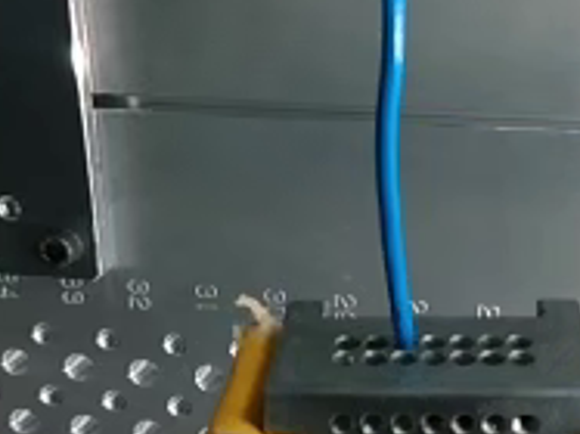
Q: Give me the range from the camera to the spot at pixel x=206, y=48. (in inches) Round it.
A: Roughly 10 inches.
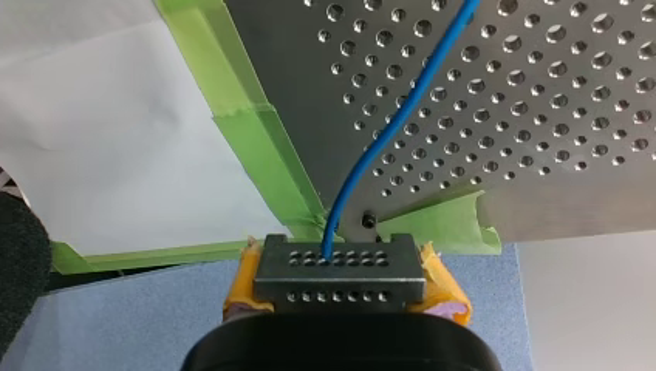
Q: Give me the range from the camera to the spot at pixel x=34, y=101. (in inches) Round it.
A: Roughly 13 inches.
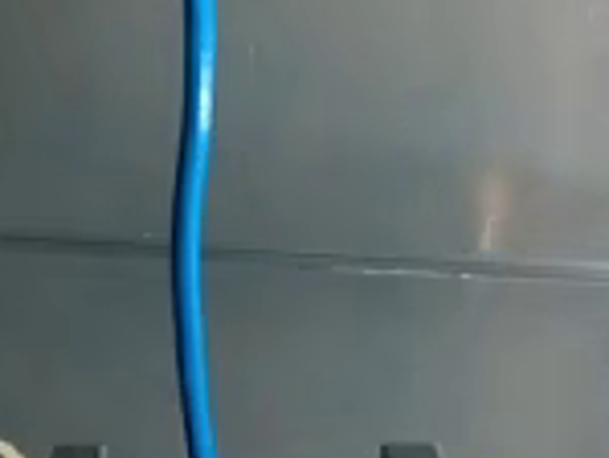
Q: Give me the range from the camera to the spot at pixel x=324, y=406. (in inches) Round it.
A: Roughly 10 inches.
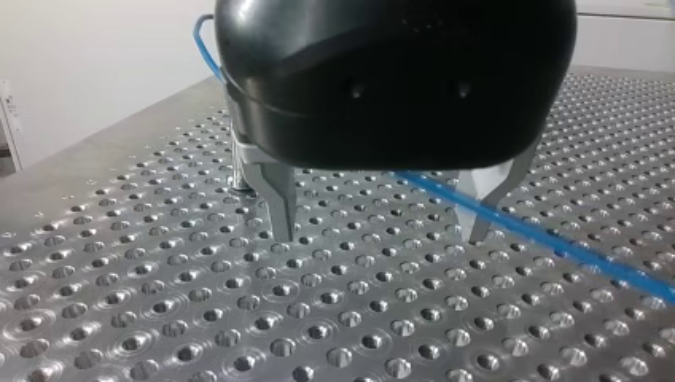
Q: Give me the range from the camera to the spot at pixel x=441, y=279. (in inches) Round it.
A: Roughly 8 inches.
